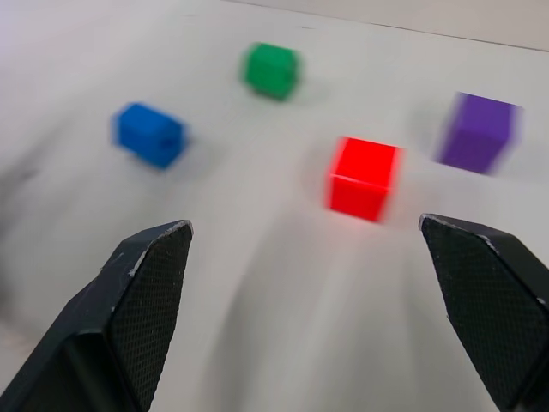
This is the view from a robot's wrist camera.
Estimate how far from the lens the red block at x=364, y=178 is. Give it in m. Just the number.
Answer:
0.155
The red block at x=364, y=178 is how far from pixel x=484, y=116? Give it in m. Just the number.
Answer:
0.078
How far off is pixel x=307, y=211 from whoever took this picture? Give it in m. Just the number.
Answer:
0.179
What's the distance between pixel x=307, y=211 and pixel x=256, y=368? Give it in m. Just the number.
Answer:
0.080
